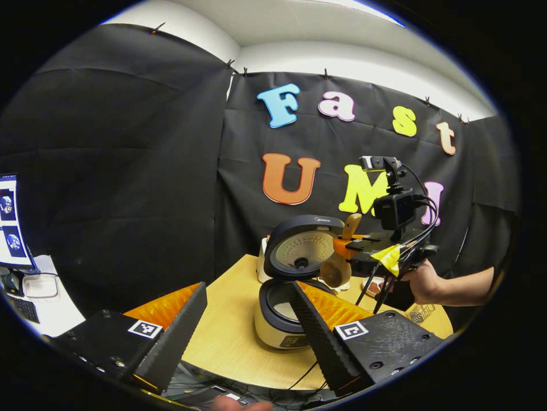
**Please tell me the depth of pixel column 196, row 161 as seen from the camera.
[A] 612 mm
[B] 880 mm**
B

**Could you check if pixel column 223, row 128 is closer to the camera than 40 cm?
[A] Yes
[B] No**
B

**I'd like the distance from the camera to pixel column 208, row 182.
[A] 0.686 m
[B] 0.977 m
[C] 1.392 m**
B

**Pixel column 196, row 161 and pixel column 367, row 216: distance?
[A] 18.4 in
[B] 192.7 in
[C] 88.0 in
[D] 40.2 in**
D

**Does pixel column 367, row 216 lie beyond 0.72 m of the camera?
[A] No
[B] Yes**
B

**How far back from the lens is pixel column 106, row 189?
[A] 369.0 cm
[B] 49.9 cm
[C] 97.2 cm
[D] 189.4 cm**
B

